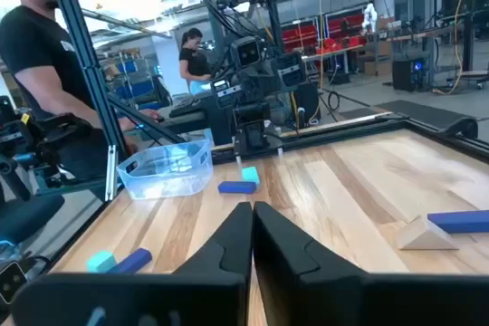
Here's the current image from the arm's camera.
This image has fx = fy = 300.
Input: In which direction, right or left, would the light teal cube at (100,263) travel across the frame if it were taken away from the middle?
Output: left
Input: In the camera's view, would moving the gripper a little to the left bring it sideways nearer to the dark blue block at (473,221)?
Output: no
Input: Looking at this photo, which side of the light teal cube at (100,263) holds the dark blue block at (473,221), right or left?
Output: right
